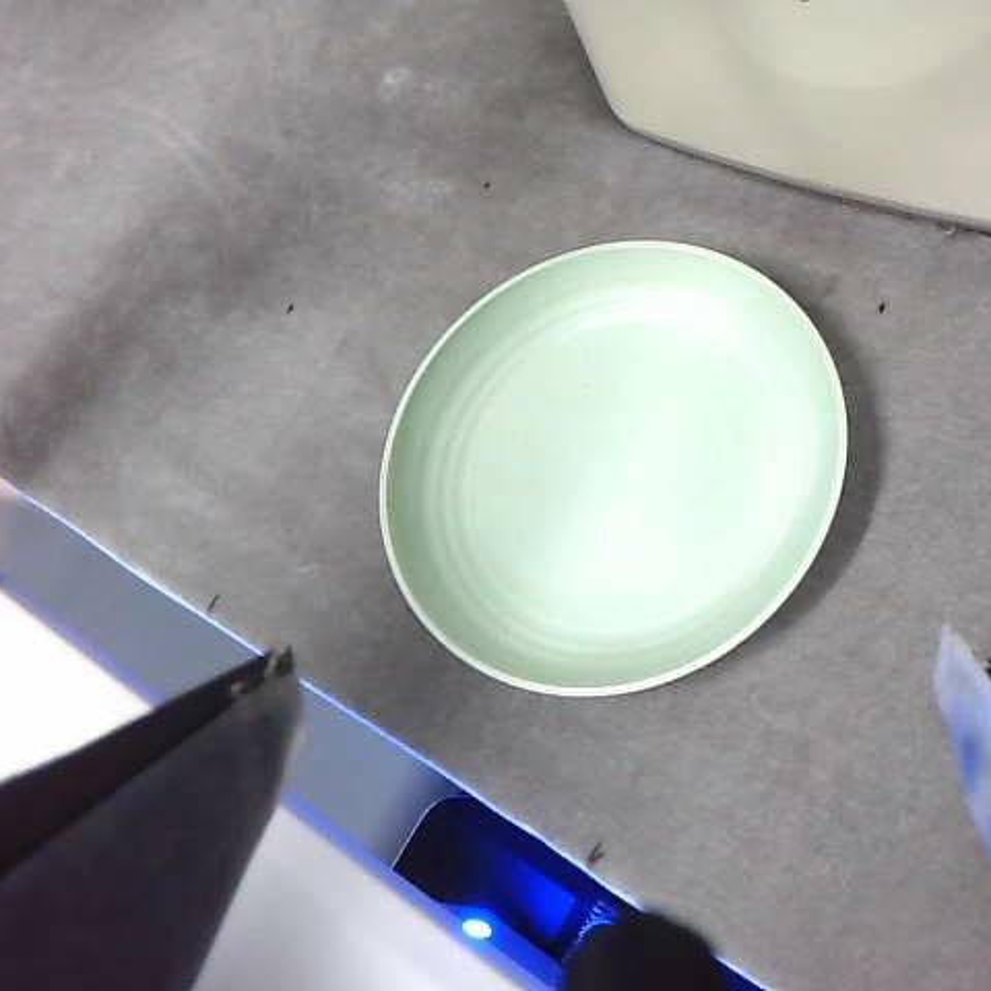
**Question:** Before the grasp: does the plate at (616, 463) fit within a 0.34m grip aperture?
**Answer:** Yes.

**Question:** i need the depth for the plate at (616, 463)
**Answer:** It's roughly 39.2cm from the lens.

